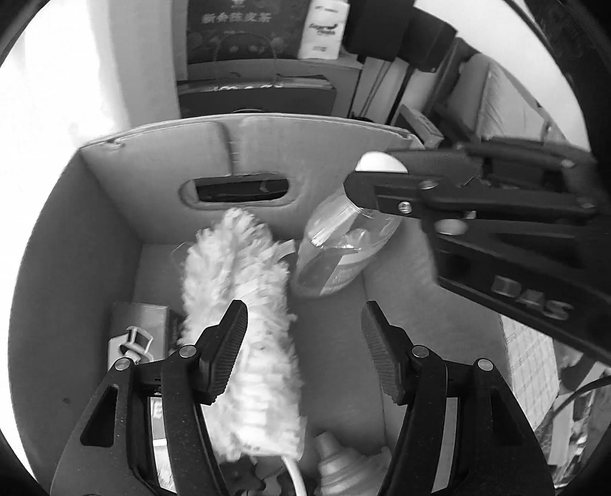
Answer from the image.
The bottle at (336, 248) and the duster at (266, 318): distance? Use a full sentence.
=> The segment joining the bottle at (336, 248) and the duster at (266, 318) has a length of 6.7 cm.
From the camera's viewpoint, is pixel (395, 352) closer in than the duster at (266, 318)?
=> Yes
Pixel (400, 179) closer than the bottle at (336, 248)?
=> Yes
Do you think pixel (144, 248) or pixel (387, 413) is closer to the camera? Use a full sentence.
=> Comparing pixel (144, 248) with pixel (387, 413), the nearer to the camera is pixel (387, 413).
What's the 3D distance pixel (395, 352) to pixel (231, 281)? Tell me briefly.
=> Pixel (395, 352) and pixel (231, 281) are 12.5 cm apart.
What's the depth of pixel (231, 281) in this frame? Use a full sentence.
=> The distance from the camera to pixel (231, 281) comes out to 16.6 cm.
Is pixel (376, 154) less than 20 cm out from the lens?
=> Yes
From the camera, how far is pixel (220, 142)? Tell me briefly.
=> The distance between the lens and pixel (220, 142) is 13.4 cm.
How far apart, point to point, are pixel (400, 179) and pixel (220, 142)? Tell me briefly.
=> From pixel (400, 179) to pixel (220, 142) it is 11.1 cm.
